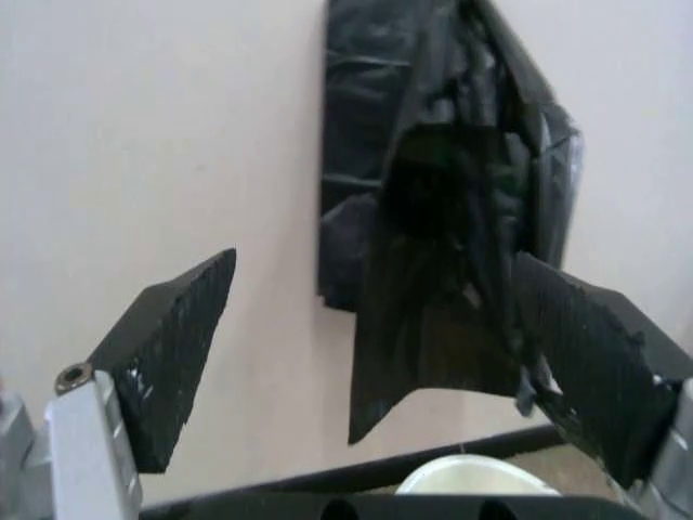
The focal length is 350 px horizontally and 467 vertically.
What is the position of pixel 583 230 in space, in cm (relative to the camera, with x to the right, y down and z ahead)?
(46.9, -4.7, 68.9)

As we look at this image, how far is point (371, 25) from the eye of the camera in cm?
44.2

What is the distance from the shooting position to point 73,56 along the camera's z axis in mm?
393

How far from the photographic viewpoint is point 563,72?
0.580 metres

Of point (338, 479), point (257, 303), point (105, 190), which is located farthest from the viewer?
point (338, 479)

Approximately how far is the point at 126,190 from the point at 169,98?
107 millimetres

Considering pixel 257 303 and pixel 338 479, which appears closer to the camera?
pixel 257 303

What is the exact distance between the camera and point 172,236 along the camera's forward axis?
48.0cm

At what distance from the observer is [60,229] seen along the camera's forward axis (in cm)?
43.9

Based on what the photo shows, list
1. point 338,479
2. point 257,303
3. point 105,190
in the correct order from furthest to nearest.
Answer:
1. point 338,479
2. point 257,303
3. point 105,190

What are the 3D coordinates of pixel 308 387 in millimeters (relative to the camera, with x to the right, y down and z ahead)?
(-68, 166, 615)

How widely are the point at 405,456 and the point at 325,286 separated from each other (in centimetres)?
39.8

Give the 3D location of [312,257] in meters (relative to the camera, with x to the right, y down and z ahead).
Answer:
(-0.054, -0.005, 0.547)

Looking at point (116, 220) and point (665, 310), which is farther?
point (665, 310)

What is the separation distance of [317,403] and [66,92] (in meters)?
0.495

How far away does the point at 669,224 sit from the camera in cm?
75.8

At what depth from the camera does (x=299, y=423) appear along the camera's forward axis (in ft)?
2.075

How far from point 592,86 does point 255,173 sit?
585 millimetres

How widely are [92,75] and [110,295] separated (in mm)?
215

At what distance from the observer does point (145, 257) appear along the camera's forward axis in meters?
0.478

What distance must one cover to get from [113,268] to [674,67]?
3.212ft

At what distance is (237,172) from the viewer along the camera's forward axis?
48.1 centimetres
